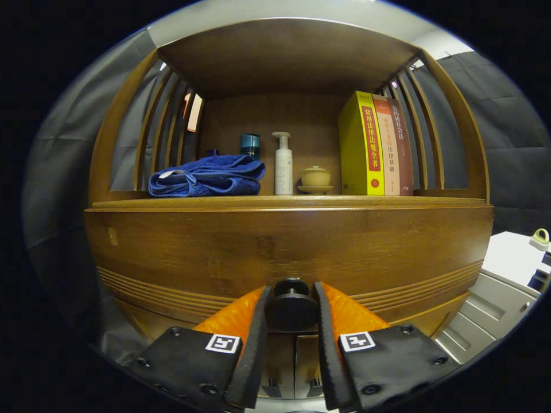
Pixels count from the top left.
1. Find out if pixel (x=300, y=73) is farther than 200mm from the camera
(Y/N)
Y.
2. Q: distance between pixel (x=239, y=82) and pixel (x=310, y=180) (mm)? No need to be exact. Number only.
449
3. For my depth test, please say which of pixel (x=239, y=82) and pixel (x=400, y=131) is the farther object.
pixel (x=239, y=82)
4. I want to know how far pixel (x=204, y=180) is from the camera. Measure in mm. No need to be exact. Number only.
291
